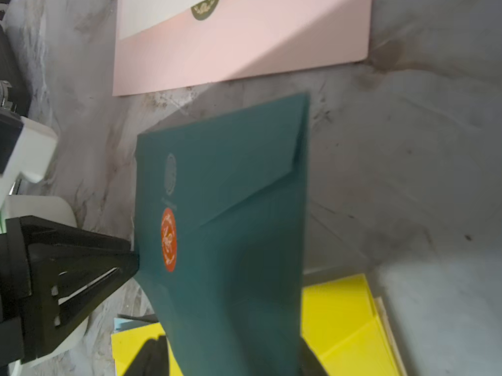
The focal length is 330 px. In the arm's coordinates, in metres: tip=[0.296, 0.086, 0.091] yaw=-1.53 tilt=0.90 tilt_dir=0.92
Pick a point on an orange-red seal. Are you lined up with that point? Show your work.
Orange-red seal: at (168, 239)
Spot straight below the gripper: (339, 296)
Offset right in the picture: about -0.073 m
Offset up in the picture: about 0.019 m
Picture right, in the arm's axes = (cos(yaw), sin(yaw)) = (cos(-1.53), sin(-1.53)) = (0.041, -0.999)
Picture up, in the arm's axes = (-sin(yaw), cos(yaw)) = (0.999, 0.041)
Move = offset right * picture right + offset up * picture up = -0.073 * (0.041, -0.999) + 0.019 * (0.999, 0.041) = (0.016, 0.074) m
Goal = tip + move = (0.296, 0.086) + (0.016, 0.074) = (0.312, 0.160) m
Length of the move = sqrt(0.016^2 + 0.074^2) = 0.076 m
Lined up (within 0.02 m)? 0.076 >= 0.02, so no
